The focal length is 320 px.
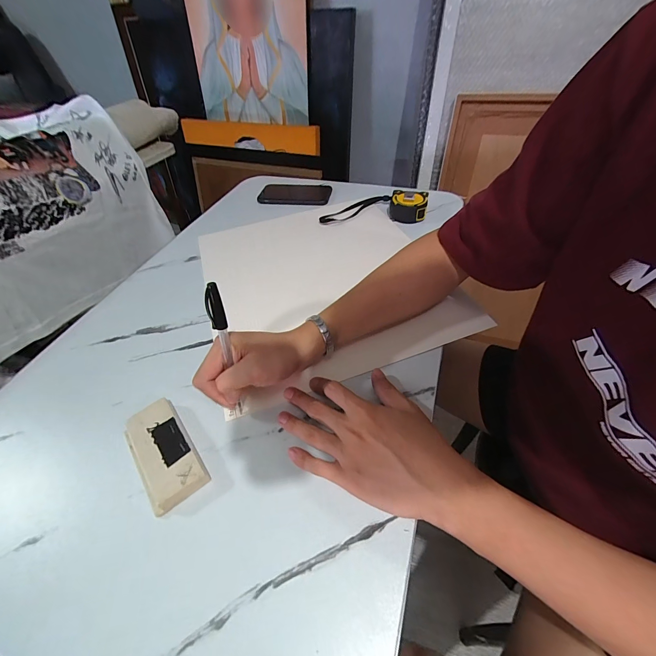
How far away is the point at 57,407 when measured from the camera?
1.196ft

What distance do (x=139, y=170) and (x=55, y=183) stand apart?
0.156 m

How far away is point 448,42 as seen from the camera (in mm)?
797

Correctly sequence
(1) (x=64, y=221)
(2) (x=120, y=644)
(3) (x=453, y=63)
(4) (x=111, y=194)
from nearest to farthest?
(2) (x=120, y=644), (1) (x=64, y=221), (4) (x=111, y=194), (3) (x=453, y=63)

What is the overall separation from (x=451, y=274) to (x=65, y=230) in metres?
0.631

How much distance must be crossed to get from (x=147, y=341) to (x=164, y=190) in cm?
158.2

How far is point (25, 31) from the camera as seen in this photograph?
1.524 m

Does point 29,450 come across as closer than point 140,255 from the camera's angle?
Yes

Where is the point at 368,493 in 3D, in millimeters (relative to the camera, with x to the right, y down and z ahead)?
(34, 140, 266)

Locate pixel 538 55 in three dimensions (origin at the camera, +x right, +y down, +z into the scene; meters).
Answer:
(0.503, -0.649, 0.753)

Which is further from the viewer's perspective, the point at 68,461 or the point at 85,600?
the point at 68,461

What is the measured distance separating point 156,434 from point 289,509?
15.0cm

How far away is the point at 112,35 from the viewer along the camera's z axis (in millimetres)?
1460

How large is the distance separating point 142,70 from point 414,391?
5.213 ft

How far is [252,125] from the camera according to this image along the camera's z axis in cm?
119.6

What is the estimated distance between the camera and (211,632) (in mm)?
231

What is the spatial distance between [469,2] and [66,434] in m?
1.164

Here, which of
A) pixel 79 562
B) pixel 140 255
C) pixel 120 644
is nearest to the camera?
pixel 120 644

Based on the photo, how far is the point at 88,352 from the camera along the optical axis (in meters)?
0.416

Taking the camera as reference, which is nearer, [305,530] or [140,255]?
[305,530]

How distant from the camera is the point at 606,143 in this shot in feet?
0.687

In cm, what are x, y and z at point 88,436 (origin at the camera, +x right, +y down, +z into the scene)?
(-25.5, 11.6, 33.7)

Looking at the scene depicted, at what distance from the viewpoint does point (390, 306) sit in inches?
14.60
